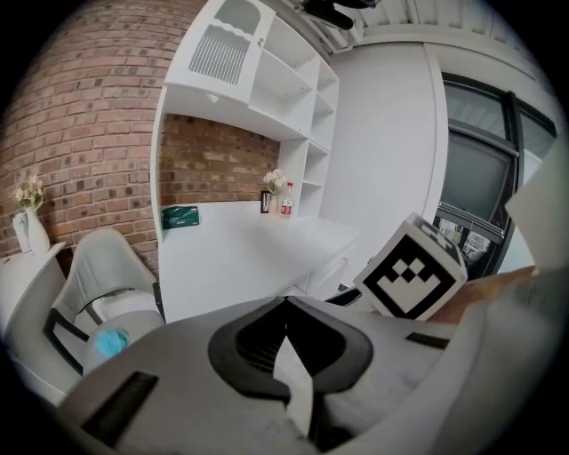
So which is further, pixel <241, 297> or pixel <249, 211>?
pixel <249, 211>
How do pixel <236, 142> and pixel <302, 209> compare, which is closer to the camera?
pixel <236, 142>
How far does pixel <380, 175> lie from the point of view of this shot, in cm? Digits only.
92.7
